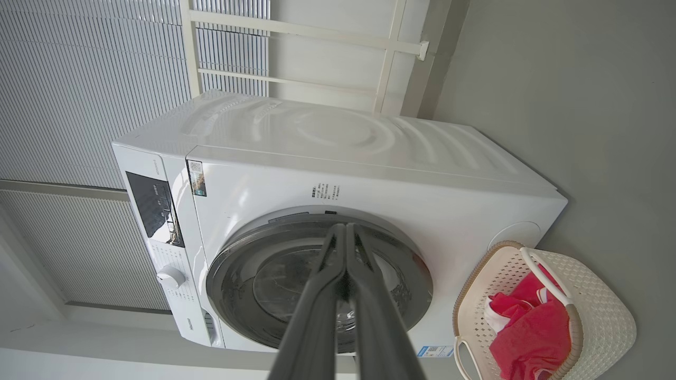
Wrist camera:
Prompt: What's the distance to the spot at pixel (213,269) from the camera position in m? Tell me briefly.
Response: About 0.477 meters from the camera.

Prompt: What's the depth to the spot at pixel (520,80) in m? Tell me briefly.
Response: Around 0.641 meters.

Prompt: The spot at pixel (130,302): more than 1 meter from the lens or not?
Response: Yes.

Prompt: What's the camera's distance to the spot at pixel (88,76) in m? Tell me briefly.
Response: That's 1.139 meters.

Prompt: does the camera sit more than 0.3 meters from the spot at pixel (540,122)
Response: Yes.

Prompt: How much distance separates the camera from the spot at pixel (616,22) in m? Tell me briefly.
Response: 0.404 meters, roughly.

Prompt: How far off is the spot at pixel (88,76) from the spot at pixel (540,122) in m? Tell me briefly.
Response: Estimated: 1.715 meters.

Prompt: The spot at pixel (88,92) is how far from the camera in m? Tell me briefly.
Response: About 1.175 meters.

